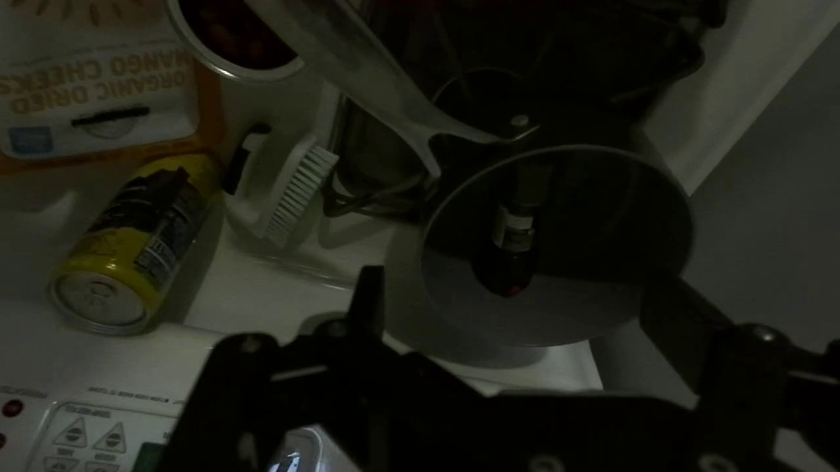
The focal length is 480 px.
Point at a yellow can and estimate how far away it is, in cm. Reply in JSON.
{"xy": [141, 243], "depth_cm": 28.5}
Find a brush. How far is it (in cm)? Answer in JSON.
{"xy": [298, 191], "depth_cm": 35.5}
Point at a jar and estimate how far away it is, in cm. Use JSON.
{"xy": [512, 258], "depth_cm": 36.6}
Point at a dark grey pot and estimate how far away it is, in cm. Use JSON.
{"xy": [590, 317], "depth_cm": 37.1}
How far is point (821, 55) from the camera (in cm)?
33.4
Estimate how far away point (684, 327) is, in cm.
13.5
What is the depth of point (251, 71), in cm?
27.5
